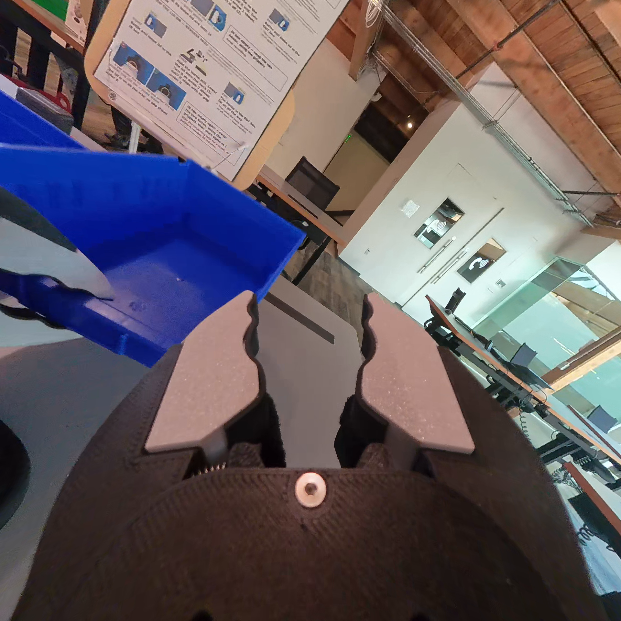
[INFO] pixel (296, 504) or pixel (32, 500) in front: pixel (296, 504)
[INFO] nearer item, pixel (502, 580) vs pixel (26, 458): pixel (502, 580)
[INFO] depth of pixel (71, 441): 221 mm
[INFO] pixel (557, 111) depth: 3250 mm
[INFO] pixel (615, 469) depth (from camera): 3163 mm
